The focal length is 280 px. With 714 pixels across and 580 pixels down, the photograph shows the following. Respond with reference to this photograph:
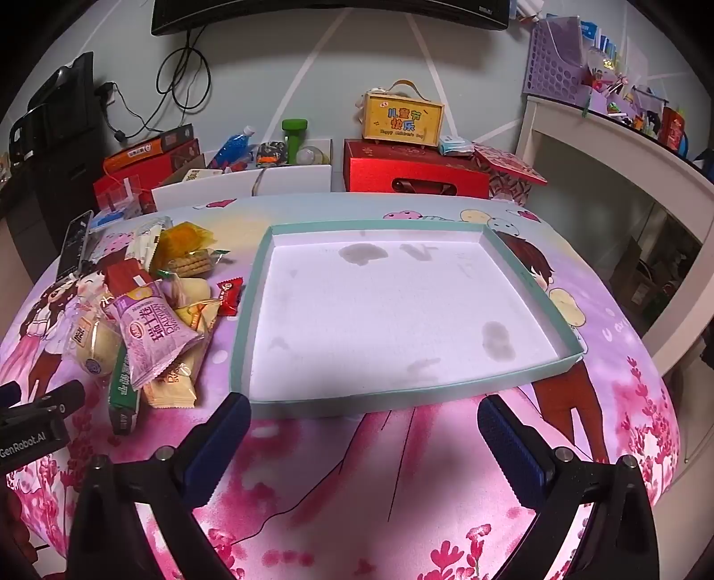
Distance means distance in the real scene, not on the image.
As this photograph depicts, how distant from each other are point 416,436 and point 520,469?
0.111 metres

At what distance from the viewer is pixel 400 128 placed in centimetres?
58.2

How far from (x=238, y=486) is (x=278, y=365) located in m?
0.099

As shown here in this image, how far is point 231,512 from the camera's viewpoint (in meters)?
0.125

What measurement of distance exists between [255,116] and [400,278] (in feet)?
2.299

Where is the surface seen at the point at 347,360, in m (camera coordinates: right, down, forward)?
(-0.011, 0.036, 0.213)

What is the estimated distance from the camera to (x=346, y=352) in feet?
0.717

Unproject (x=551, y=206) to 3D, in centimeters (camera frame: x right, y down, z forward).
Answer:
(77.6, -44.3, 85.9)

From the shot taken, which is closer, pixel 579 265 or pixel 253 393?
pixel 253 393

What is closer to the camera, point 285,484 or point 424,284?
point 285,484

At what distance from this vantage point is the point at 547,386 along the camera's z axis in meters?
0.195

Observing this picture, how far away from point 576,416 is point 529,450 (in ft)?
0.586

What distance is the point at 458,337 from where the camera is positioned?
23.4 centimetres

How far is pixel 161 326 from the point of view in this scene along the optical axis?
6.09 inches

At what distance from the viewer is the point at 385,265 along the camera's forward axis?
0.302m

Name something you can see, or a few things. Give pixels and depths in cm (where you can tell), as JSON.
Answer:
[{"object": "purple pack", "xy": [154, 330], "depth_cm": 15.0}, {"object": "shallow teal-rimmed tray", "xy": [313, 406], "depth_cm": 16.7}, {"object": "white shelf", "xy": [625, 147]}, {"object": "yellow carry box", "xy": [402, 118], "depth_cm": 56.2}, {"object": "table stand red gift boxes", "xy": [415, 172], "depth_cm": 51.8}, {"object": "green cup", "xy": [295, 136], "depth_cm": 62.0}]

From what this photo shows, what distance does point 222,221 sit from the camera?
0.370 m

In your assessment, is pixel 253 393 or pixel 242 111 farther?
pixel 242 111
